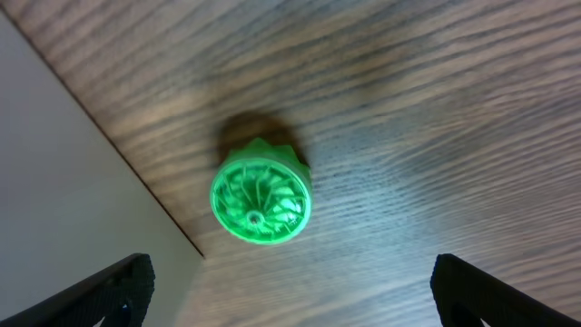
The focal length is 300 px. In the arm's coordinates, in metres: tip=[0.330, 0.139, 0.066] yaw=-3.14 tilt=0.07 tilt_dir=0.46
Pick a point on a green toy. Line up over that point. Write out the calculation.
Green toy: at (260, 191)
Spot straight below the gripper: (294, 190)
Error right in the image ≈ -0.015 m
Error up in the image ≈ -0.002 m
Image right, in the arm's axes = (cos(yaw), sin(yaw)) = (cos(-3.14), sin(-3.14)) = (-1.000, -0.002)
Image up, in the arm's axes = (-sin(yaw), cos(yaw)) = (0.002, -1.000)
Move = error right * image right + error up * image up = -0.015 * (-1.000, -0.002) + (-0.002) * (0.002, -1.000) = (0.015, 0.002) m
Target = tip + move = (0.330, 0.139) + (0.015, 0.002) = (0.345, 0.141) m
Length of the move = sqrt(0.015^2 + 0.002^2) = 0.015 m
Lined up before the move (within 0.02 m)? 0.015 < 0.02, so yes
